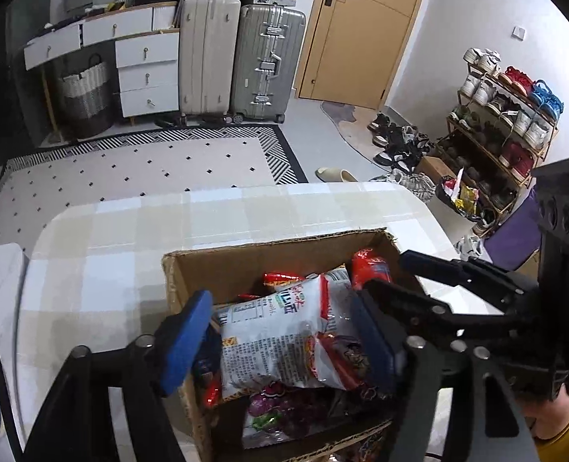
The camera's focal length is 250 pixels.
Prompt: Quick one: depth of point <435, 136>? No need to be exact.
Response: about 7 feet

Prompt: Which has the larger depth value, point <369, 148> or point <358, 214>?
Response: point <369, 148>

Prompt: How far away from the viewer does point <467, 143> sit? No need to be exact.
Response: about 5 feet

